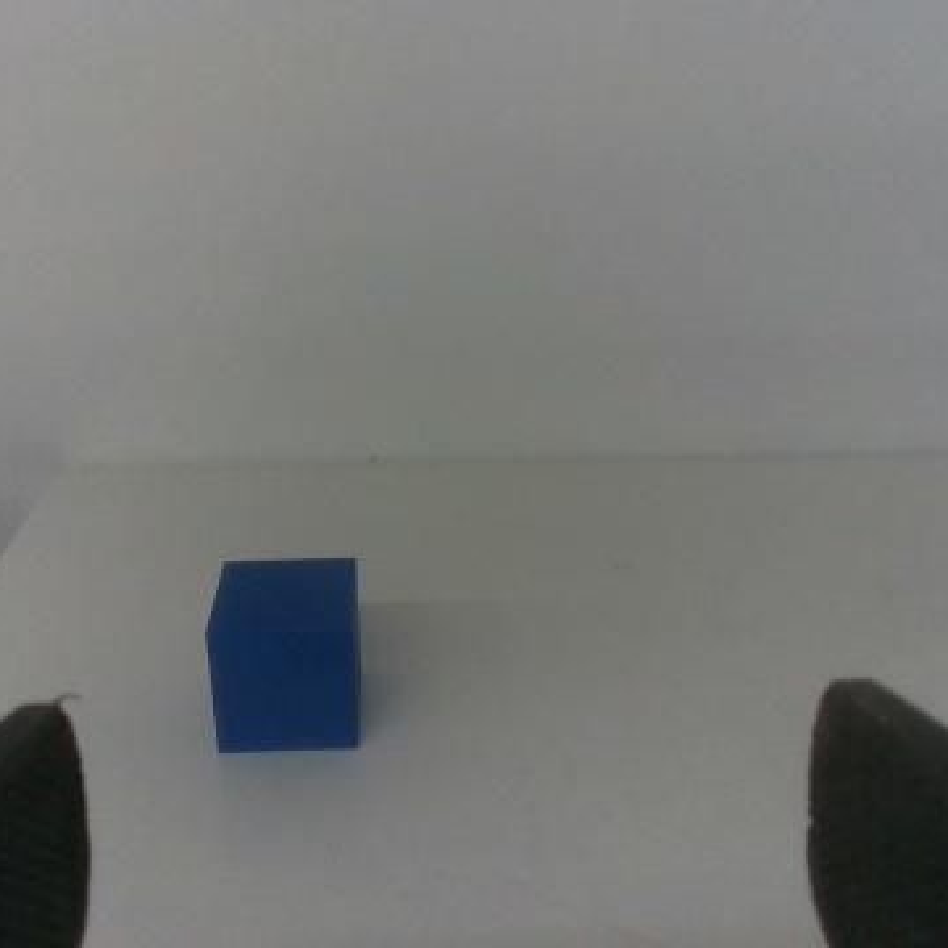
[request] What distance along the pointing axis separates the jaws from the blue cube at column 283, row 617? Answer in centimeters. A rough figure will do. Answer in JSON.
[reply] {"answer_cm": 27}
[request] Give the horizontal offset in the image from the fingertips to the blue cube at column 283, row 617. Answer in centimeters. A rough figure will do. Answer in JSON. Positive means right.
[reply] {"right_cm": -5}
